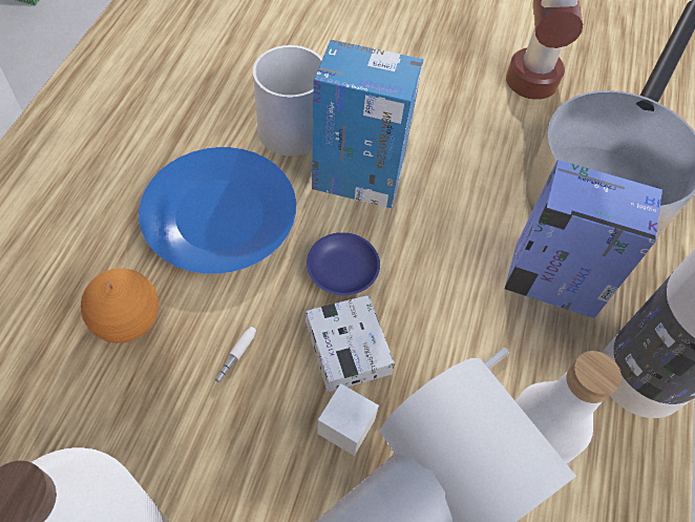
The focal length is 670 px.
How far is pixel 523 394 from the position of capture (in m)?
0.53

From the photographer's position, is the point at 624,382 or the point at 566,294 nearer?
the point at 624,382

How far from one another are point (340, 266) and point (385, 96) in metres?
0.20

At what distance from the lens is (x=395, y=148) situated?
70.8cm

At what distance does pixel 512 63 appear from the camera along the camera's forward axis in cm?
89.2

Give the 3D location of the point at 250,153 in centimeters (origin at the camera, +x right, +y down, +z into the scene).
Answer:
(-11.7, -12.9, 80.4)

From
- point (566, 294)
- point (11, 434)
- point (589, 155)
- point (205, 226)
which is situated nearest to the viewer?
point (11, 434)

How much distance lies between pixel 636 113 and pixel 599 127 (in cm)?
4.5

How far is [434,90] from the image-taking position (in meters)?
0.90

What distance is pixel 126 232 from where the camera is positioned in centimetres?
75.9

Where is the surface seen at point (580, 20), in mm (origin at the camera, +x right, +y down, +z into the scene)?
(274, -284, 797)

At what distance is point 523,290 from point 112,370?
438mm

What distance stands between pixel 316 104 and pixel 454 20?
402 mm

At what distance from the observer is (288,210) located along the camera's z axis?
76.6 cm

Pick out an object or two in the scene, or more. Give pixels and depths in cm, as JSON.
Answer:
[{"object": "box", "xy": [349, 342], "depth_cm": 67.2}, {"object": "block", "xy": [346, 419], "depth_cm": 61.8}, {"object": "bowl", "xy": [343, 264], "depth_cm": 74.8}, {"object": "plate", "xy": [217, 210], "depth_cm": 77.7}]

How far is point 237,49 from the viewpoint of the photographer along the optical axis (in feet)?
3.04

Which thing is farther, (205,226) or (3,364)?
(205,226)

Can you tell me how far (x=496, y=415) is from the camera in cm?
33.6
